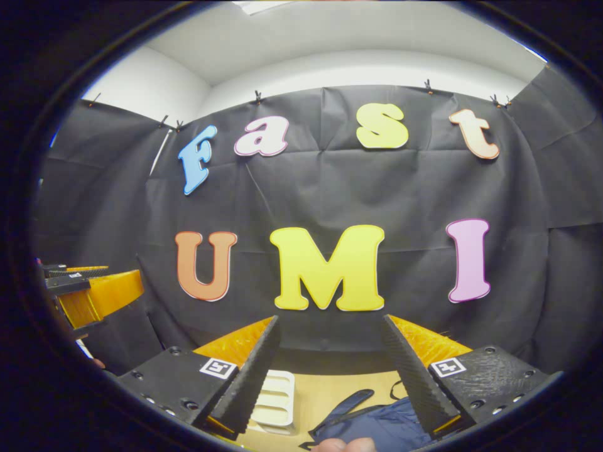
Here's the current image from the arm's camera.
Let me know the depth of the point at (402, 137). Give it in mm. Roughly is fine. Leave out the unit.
574

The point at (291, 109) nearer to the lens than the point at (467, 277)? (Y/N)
N.

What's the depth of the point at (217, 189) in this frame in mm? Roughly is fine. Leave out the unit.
745

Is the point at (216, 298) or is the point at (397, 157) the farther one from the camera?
point at (216, 298)

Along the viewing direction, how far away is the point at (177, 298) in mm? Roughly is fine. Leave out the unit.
696

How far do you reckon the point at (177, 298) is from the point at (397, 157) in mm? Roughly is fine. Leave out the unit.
1012

